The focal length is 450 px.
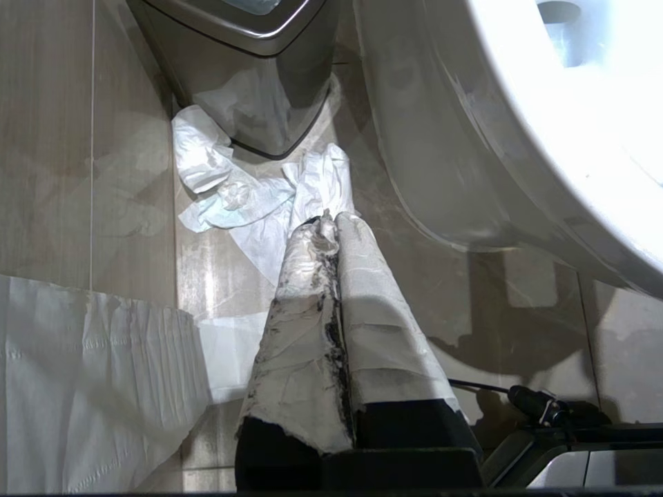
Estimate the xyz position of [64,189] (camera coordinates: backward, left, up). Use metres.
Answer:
(-0.371, 0.234, 0.052)

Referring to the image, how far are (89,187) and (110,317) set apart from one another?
0.259 meters

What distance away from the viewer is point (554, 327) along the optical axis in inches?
26.59

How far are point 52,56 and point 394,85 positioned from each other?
1.371 feet

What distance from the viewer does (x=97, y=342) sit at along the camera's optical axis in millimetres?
192

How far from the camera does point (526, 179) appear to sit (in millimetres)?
333

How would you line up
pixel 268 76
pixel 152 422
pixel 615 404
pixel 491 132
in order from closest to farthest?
pixel 152 422 < pixel 491 132 < pixel 268 76 < pixel 615 404

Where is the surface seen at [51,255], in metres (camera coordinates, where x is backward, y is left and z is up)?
(-0.342, 0.227, -0.006)

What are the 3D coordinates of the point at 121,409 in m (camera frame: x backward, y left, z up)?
(-0.211, 0.104, -0.080)

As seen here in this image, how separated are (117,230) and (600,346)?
2.211ft

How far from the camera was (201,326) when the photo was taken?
655 mm

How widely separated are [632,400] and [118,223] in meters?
0.729

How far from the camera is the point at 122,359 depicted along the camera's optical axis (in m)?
0.221

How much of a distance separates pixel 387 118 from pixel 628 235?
444 millimetres

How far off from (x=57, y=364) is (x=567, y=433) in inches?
18.71

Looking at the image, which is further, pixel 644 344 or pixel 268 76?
pixel 644 344

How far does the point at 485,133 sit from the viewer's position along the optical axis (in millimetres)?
363

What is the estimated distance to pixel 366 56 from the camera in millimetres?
730

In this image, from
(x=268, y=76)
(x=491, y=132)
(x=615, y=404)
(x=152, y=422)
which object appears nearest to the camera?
(x=152, y=422)

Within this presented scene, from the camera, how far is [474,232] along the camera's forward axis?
0.632 metres

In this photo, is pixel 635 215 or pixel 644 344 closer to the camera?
pixel 635 215

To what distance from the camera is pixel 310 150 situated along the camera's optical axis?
72.8cm
